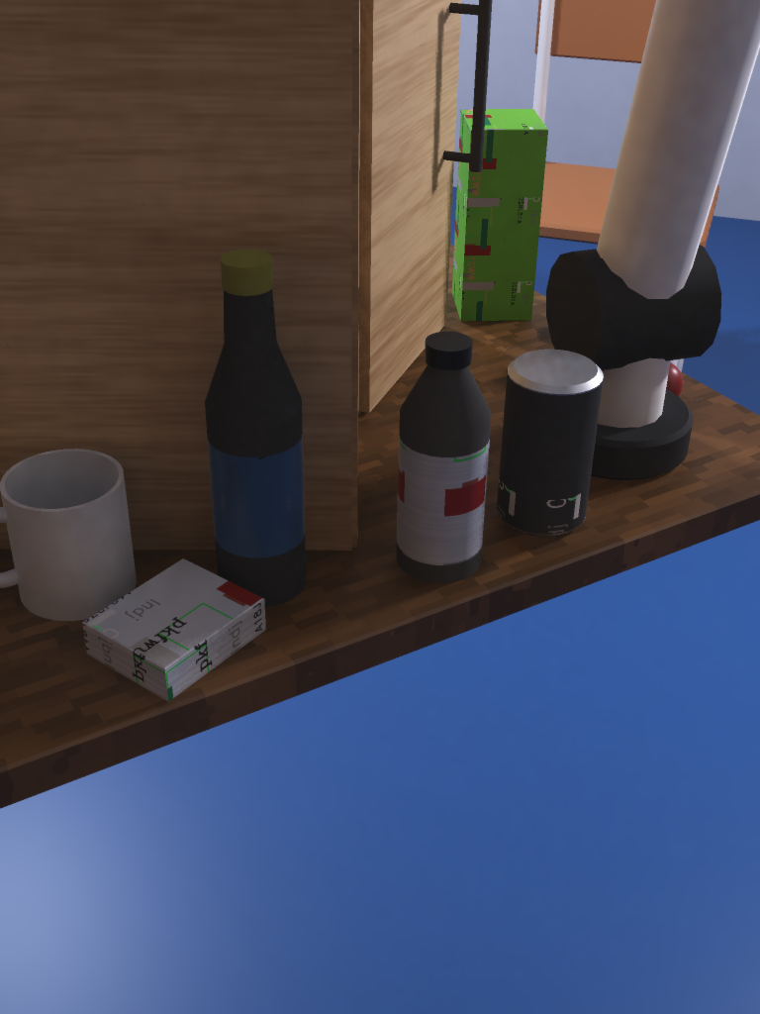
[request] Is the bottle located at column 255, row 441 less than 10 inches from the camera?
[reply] no
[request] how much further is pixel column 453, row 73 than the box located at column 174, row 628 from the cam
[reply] about 12.1 inches
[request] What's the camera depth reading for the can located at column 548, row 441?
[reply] about 32.2 inches
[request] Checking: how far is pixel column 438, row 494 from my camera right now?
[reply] about 30.6 inches
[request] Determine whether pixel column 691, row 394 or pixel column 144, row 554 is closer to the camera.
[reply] pixel column 144, row 554
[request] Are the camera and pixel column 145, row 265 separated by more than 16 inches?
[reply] yes
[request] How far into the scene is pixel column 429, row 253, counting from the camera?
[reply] about 42.5 inches
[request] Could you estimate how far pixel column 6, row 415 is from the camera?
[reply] about 30.9 inches
